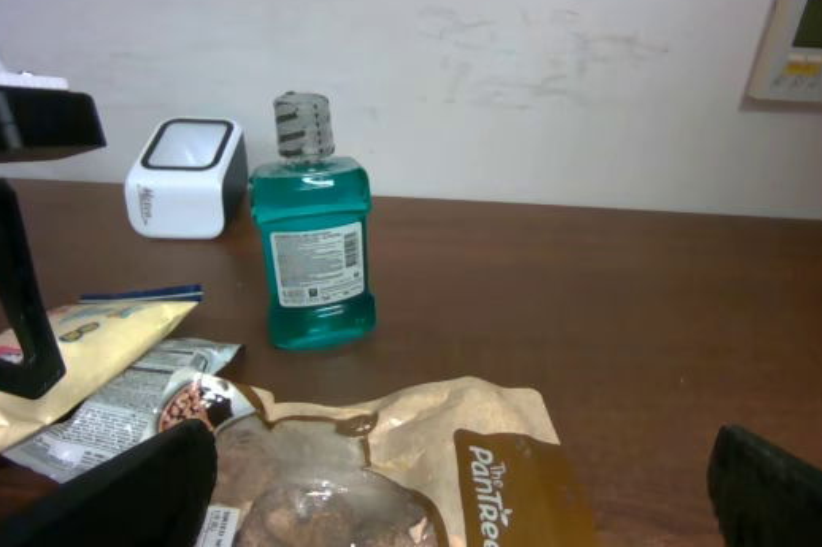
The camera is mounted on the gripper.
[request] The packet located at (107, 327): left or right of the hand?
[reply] left
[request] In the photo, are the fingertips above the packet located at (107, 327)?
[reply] no
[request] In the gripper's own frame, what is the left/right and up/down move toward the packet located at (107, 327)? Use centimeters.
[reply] left: 20.5 cm and down: 8.7 cm
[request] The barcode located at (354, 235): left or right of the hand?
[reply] left
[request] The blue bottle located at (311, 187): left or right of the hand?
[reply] left
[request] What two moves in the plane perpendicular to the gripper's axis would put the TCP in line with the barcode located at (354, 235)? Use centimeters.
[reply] left: 7.2 cm and down: 5.7 cm
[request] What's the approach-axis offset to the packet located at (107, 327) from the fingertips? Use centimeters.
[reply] 17.9 cm
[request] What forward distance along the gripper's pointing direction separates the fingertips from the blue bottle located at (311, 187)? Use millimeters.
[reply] 233 mm
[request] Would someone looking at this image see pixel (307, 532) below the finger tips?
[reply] yes
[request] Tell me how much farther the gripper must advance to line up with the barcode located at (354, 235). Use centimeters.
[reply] 24.8 cm
